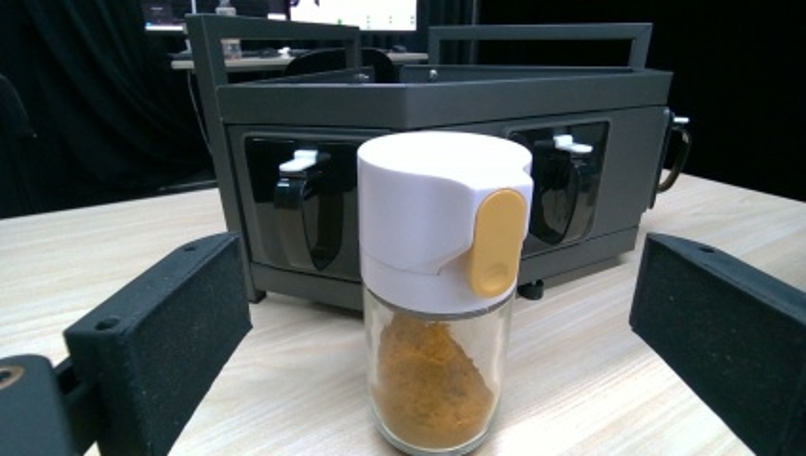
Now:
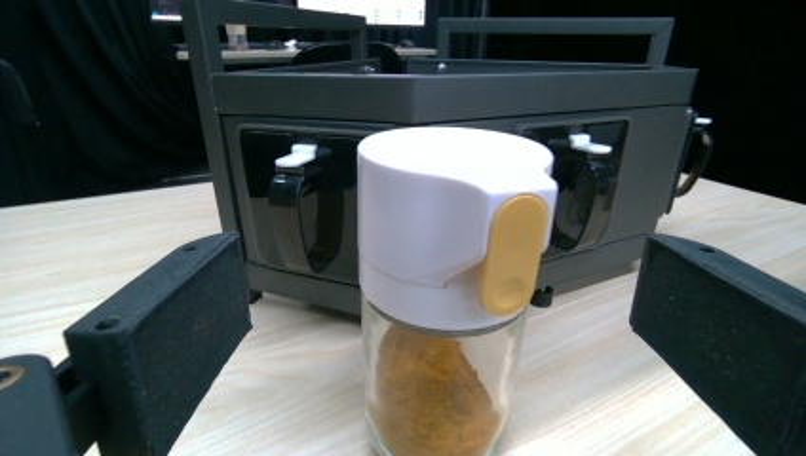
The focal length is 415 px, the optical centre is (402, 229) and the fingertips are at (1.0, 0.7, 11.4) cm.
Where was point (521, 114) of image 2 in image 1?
[508, 118]
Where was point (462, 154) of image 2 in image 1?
[453, 155]
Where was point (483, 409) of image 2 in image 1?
[477, 390]
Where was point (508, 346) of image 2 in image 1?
[498, 327]
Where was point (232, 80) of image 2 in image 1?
[236, 92]
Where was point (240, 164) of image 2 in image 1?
[245, 170]
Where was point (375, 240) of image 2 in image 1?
[375, 234]
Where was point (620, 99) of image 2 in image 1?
[601, 102]
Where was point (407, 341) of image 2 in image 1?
[409, 324]
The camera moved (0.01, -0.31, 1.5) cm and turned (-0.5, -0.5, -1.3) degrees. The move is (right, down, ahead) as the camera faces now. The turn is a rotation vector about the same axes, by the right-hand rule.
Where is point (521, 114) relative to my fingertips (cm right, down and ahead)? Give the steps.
Match in image 1: (508, 118)
Lens distortion: small
Corrected for the turn = (508, 118) rotated by (0.5, 0.5, 1.3) degrees = (515, 116)
Parallax in x = 515 - 521 = -6 px, too small to triangulate
Depth ~ 22.0 cm
Right of the camera = (x - centre x) * depth / focal length = (521 - 402) * 22.0 / 415 = 6.3 cm
Down from the camera = (y - centre y) * depth / focal length = (114 - 229) * 22.0 / 415 = -6.1 cm
Offset = (right, down, depth) - fingertips = (6.3, -6.1, 22.0) - (1.0, 0.7, 11.4) = (5.3, -6.8, 10.6) cm
Between the fingers? no
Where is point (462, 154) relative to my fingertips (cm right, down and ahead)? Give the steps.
Match in image 1: (453, 155)
Lens distortion: small
Corrected for the turn = (453, 155) rotated by (0.5, 0.5, 1.3) degrees = (458, 152)
Parallax in x = 458 - 462 = -4 px, too small to triangulate
Depth ~ 10.8 cm
Right of the camera = (x - centre x) * depth / focal length = (462 - 402) * 10.8 / 415 = 1.6 cm
Down from the camera = (y - centre y) * depth / focal length = (154 - 229) * 10.8 / 415 = -2.0 cm
Offset = (right, down, depth) - fingertips = (1.6, -2.0, 10.8) - (1.0, 0.7, 11.4) = (0.6, -2.7, -0.6) cm
Between the fingers? no
